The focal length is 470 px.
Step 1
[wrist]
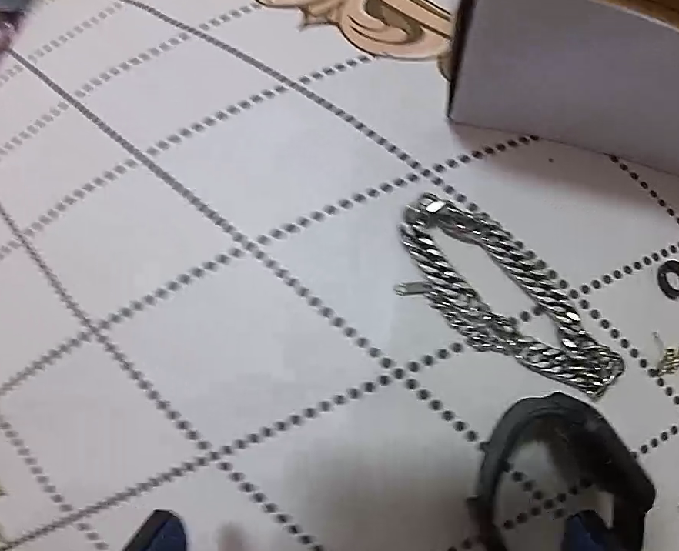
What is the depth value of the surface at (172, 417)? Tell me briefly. The surface at (172, 417) sits about 0.141 metres away.
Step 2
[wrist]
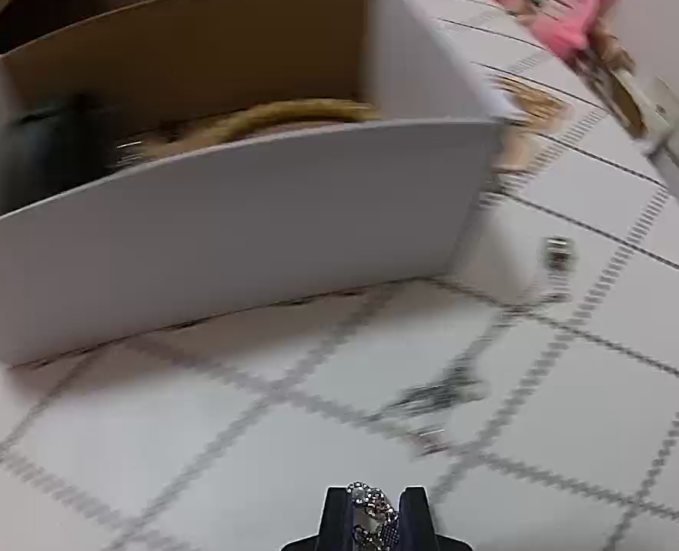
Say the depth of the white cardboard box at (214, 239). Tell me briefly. Its depth is about 0.127 metres.
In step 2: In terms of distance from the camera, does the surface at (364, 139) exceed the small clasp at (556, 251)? No.
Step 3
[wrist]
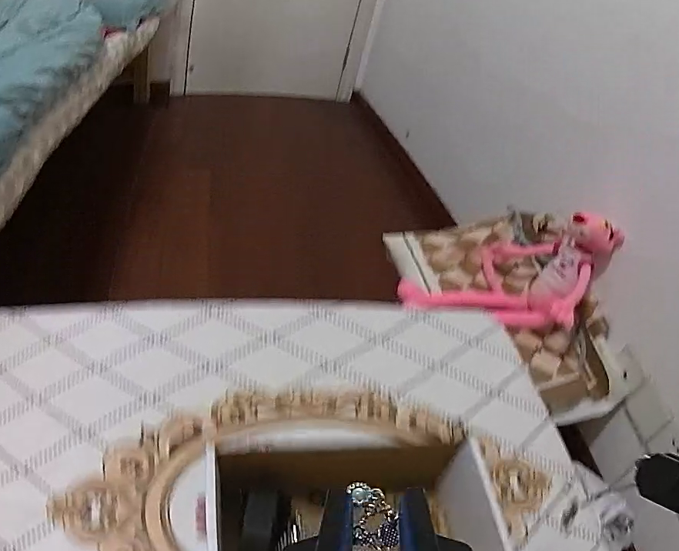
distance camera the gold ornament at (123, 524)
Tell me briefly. Estimated at 0.273 metres.
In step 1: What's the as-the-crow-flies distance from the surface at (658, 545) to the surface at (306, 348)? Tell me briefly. 0.138 metres
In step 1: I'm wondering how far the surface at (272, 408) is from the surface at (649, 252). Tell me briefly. About 0.140 metres, straight-line.
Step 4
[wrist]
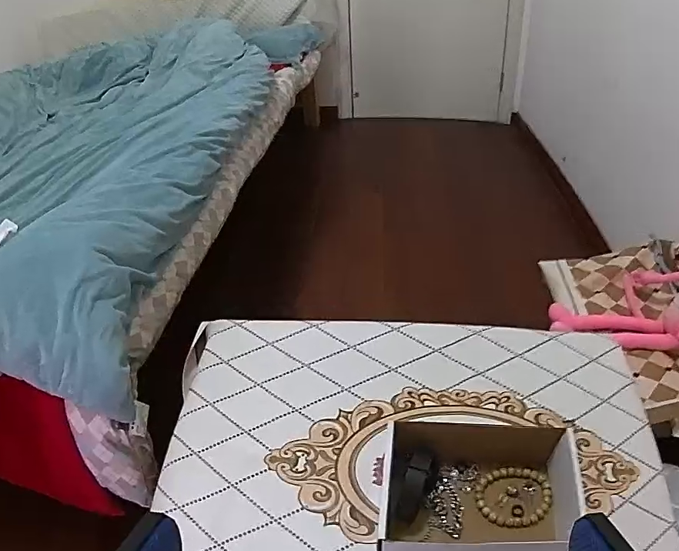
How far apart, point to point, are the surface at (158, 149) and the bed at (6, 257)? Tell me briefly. About 0.405 metres apart.
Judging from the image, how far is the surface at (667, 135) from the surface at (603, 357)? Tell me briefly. About 0.835 metres, straight-line.
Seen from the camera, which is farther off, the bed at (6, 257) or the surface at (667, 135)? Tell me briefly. The surface at (667, 135) lies farther out.
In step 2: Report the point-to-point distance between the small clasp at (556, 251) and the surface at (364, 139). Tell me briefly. Just about 0.108 metres.
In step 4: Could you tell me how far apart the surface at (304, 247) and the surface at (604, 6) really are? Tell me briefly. Around 1.353 metres, point to point.
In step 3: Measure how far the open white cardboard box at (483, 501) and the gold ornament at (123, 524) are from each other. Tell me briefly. ~0.252 metres
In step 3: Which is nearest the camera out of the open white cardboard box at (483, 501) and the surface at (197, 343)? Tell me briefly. the open white cardboard box at (483, 501)
